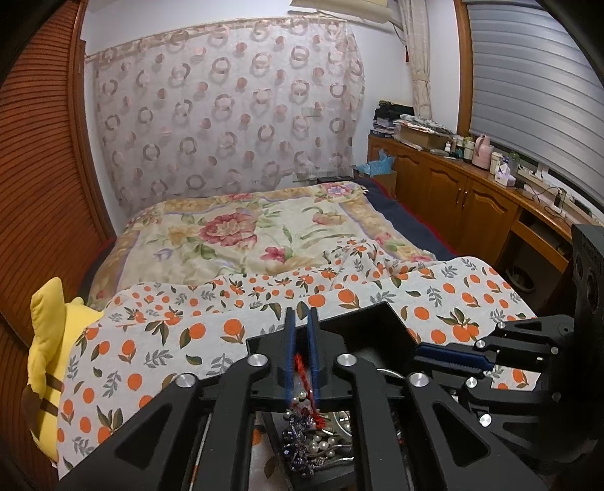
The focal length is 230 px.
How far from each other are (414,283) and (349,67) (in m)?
2.070

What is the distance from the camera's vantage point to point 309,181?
2039 mm

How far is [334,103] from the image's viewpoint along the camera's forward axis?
166.3 centimetres

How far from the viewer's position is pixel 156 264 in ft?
2.400

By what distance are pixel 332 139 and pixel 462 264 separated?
1.852 meters

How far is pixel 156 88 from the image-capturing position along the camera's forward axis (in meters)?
1.168

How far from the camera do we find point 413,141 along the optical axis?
146.4 cm

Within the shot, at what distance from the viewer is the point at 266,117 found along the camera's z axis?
63.99 inches

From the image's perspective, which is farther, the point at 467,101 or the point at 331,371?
the point at 467,101

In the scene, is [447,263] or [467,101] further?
[467,101]

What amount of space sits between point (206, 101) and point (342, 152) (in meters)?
1.269

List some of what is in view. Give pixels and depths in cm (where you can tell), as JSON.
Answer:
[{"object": "floral blanket", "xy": [245, 234], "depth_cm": 93.8}, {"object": "yellow plush toy", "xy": [49, 332]}, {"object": "wooden cabinet", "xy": [458, 191], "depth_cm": 119.0}, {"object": "pearls", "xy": [321, 448], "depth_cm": 13.2}, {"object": "box", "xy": [362, 332], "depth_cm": 20.7}, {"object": "red cord", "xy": [302, 372]}]

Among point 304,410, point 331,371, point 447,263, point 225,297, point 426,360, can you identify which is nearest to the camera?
point 331,371

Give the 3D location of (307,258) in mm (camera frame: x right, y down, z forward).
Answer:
(18, 3, 802)

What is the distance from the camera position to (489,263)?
3.465ft

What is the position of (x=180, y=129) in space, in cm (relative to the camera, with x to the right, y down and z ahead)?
(-95.8, -100.4, 144.5)

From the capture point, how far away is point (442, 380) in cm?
10.6

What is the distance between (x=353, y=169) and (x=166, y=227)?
65.31 inches
